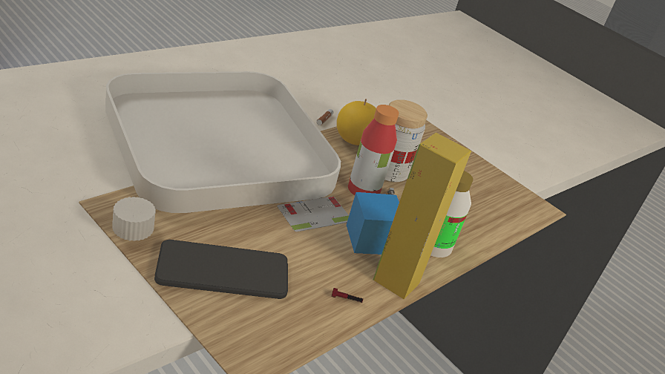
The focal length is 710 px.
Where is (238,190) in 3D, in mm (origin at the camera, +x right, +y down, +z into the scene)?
(-116, 4, 876)

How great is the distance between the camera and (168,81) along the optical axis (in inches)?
42.01

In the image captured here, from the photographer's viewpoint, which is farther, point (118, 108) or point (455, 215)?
point (118, 108)

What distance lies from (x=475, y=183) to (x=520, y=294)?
77.9cm

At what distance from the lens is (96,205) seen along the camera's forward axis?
838mm

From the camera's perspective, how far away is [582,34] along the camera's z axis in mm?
1467

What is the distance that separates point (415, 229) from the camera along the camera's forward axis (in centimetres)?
77.3

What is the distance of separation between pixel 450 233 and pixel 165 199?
1.139ft

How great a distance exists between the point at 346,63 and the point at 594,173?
0.478m

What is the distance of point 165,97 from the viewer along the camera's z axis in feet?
3.488

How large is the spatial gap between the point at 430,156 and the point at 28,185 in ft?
1.565

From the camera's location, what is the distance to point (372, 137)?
91.8cm

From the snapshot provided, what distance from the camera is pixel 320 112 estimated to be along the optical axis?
3.742ft

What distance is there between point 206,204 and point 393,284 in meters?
0.247

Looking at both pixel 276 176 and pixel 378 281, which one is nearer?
pixel 378 281

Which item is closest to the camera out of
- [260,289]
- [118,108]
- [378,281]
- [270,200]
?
[260,289]

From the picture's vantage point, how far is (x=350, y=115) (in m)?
1.040

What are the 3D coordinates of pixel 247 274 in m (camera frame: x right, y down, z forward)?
(-0.094, 0.097, 0.787)

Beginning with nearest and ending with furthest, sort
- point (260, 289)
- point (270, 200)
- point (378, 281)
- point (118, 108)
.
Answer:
point (260, 289)
point (378, 281)
point (270, 200)
point (118, 108)

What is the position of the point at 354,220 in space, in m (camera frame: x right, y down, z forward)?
(0.027, 0.042, 0.879)

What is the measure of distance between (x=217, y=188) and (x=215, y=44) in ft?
1.563

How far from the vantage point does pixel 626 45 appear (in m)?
1.402

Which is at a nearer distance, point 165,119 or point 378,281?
point 378,281
